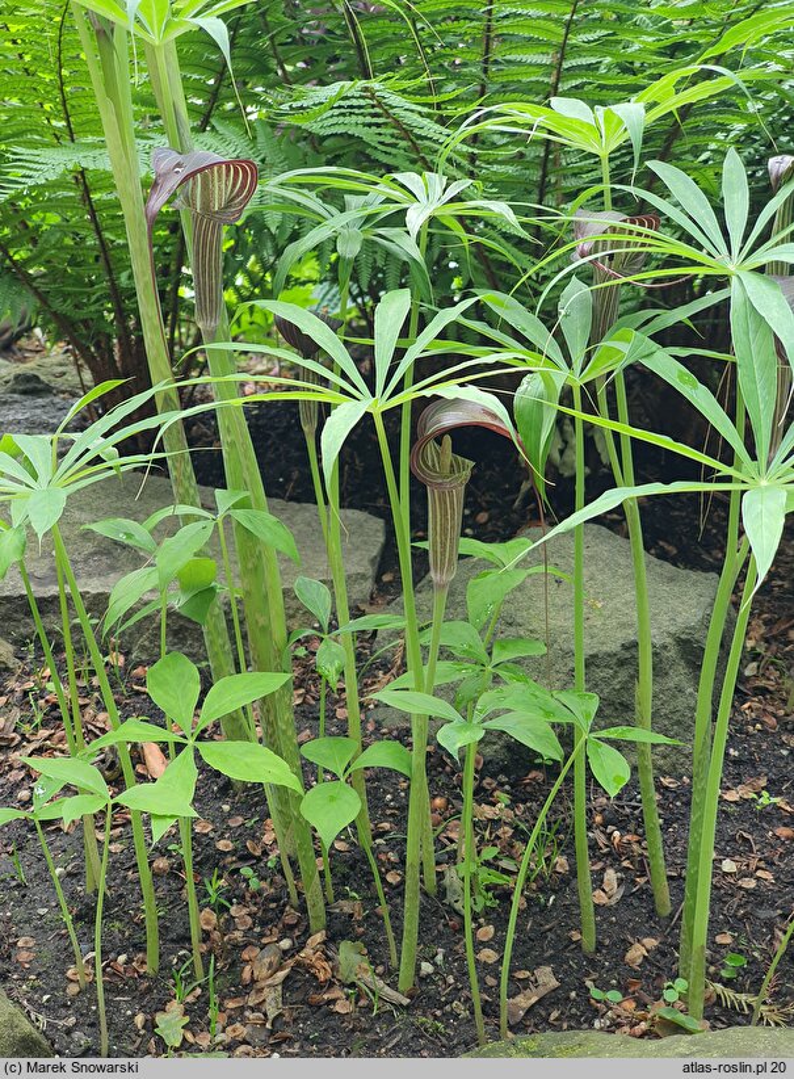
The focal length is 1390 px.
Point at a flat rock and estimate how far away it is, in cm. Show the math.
Position in the image: (601, 635)
Edge pixels: (397, 601), (698, 659)
Size in pixels = √((698 − 397)² + (659 − 601)²) = 307 px
Actual size ≈ 38.2 cm
Distance = focal length × actual size ÷ size in pixels = 1390 × 38.2 ÷ 307 = 173.0 cm
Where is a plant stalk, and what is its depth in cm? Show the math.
Position in the image: (580, 685)
Edge pixels: (576, 386), (588, 953)
Size in pixels = √((588 − 576)² + (953 − 386)²) = 567 px
Actual size ≈ 55.4 cm
Distance = focal length × actual size ÷ size in pixels = 1390 × 55.4 ÷ 567 = 135.8 cm
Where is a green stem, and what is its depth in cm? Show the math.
Position in the image: (244, 541)
Edge pixels: (166, 49), (316, 928)
Size in pixels = √((316 − 166)² + (928 − 49)²) = 892 px
Actual size ≈ 86.2 cm
Distance = focal length × actual size ÷ size in pixels = 1390 × 86.2 ÷ 892 = 134.3 cm
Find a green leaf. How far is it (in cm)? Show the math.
Position in the image: (755, 365)
Edge pixels: (738, 276), (765, 462)
Size in pixels = √((765 − 738)² + (462 − 276)²) = 188 px
Actual size ≈ 14.4 cm
Distance = focal length × actual size ÷ size in pixels = 1390 × 14.4 ÷ 188 = 106.5 cm
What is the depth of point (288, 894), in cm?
146.3
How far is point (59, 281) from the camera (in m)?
2.03
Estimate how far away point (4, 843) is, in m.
1.52
